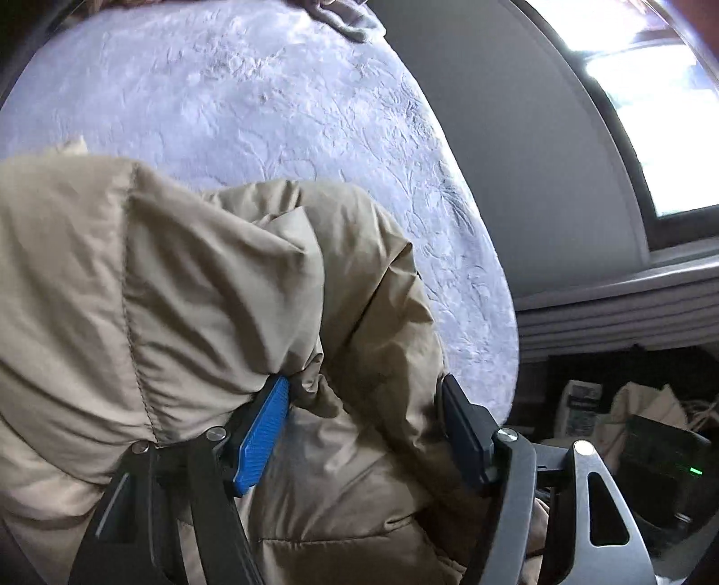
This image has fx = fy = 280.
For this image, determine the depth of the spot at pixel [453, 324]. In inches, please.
It's about 12.2 in away.
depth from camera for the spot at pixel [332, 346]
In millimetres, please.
Roughly 133 mm from the viewpoint.
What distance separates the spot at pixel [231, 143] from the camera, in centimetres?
Somewhere near 19.9 cm.
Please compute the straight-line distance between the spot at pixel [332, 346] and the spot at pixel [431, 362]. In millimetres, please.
I'd say 49 mm.
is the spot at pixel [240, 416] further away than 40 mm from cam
Yes
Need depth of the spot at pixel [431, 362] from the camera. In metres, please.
Around 0.110 m.
